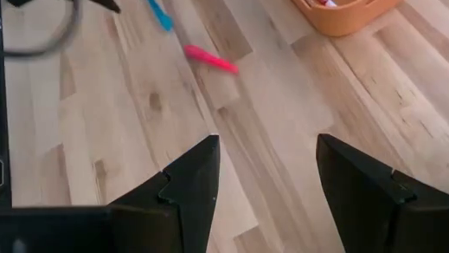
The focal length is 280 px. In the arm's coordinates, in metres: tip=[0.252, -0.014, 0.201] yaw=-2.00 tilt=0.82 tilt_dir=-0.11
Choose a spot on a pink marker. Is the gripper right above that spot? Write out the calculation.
Pink marker: pixel (212, 59)
Spot straight below the gripper: (319, 192)
Gap right in the picture ≈ -0.123 m
Gap up in the picture ≈ 0.173 m
Picture right, in the arm's axes = (cos(yaw), sin(yaw)) = (cos(-2.00), sin(-2.00)) = (-0.416, -0.909)
Picture up, in the arm's axes = (-sin(yaw), cos(yaw)) = (0.909, -0.416)
Move = gap right × picture right + gap up × picture up = -0.123 × (-0.416, -0.909) + 0.173 × (0.909, -0.416) = (0.208, 0.040) m
Goal = tip + move = (0.252, -0.014) + (0.208, 0.040) = (0.460, 0.026) m
Distance to move = √(0.208² + 0.040²) = 0.212 m
Lined up (within 0.02 m)? 0.212 ≥ 0.02, so no
